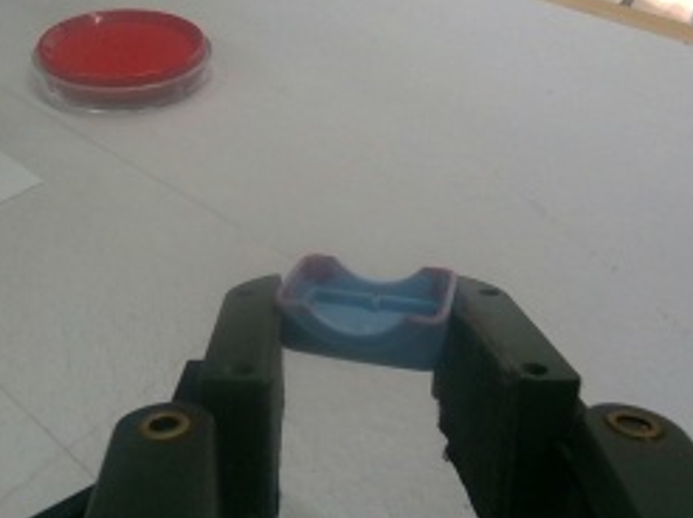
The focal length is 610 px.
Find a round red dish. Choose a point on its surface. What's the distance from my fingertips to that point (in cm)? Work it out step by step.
Where the fingertips would meet: pixel (354, 327), depth ≈ 11.2 cm
Round red dish: pixel (122, 57), depth ≈ 27.4 cm
Forward = object depth - fingertip depth = 27.4 - 11.2 = 16.2 cm
Right of the fingertips ≈ -9.1 cm
Down from the fingertips ≈ -11.2 cm
Total distance = √(forward² + right² + down²) = √(16.2² + (-9.1)² + (-11.2)²) = 21.7 cm
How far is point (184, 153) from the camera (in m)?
0.244
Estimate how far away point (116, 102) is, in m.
0.262
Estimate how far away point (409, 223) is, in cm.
22.1
